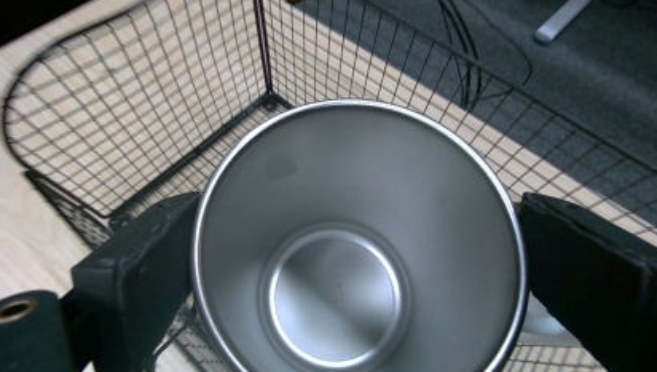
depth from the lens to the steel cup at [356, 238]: 4.7 inches.
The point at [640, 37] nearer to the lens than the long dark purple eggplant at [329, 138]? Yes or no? No long dark purple eggplant in this image.
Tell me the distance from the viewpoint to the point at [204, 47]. 15.9 inches.
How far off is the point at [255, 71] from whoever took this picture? 15.2 inches.
